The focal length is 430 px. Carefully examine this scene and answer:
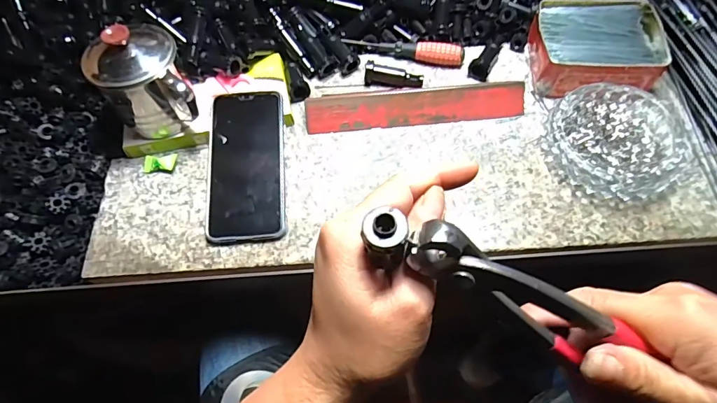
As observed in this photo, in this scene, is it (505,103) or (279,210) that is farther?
(505,103)

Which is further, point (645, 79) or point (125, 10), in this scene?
point (125, 10)

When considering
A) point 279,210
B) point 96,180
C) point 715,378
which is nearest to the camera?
point 715,378

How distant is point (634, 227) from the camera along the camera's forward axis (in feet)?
1.29

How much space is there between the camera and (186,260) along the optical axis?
40.0 centimetres

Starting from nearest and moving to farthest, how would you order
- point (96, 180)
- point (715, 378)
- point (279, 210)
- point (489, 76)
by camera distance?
point (715, 378), point (279, 210), point (96, 180), point (489, 76)

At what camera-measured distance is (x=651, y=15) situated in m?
0.47

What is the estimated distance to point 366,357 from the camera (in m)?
0.18

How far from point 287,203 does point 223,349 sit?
0.21 metres

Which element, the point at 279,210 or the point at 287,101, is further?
the point at 287,101

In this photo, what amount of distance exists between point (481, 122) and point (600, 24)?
17.2 cm

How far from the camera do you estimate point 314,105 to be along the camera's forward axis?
1.489ft

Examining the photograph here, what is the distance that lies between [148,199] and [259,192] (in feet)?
0.40

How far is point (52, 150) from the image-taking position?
1.492ft

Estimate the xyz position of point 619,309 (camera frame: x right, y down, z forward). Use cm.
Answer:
(11.5, 4.8, 18.7)

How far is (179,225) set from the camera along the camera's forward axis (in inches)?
16.47

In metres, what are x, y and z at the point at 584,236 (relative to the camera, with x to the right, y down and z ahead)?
(0.208, 0.033, 0.392)

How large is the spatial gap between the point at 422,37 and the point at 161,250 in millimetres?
381

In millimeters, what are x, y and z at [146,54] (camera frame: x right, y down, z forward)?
(-198, -137, 397)

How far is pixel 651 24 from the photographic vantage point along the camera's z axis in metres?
0.47

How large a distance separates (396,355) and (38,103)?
51.7 centimetres

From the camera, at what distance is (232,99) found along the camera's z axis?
450mm
